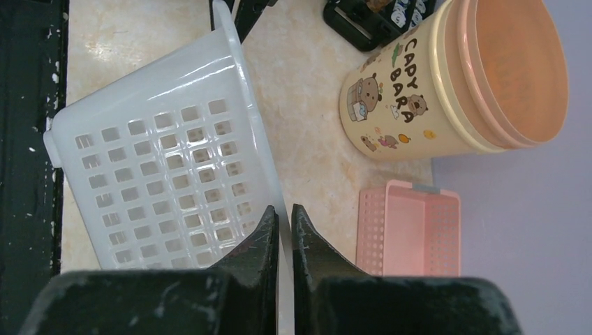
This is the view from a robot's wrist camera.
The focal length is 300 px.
How far back from the lens is the point at (69, 252)? Use millimetres.
Answer: 370
Depth estimate for the point at (170, 152), please. Use millimetres.
Answer: 162
How much farther than the point at (75, 215) is the point at (541, 261) from the camera? Use millimetres.
Answer: 165
Quick one: depth of the point at (354, 145)? Use millimetres.
Answer: 596
How far from the camera would you say the point at (271, 76) is? Use millimetres.
Answer: 535
Along the viewing direction, how far away is the point at (453, 79)? Use millimetres.
Answer: 368
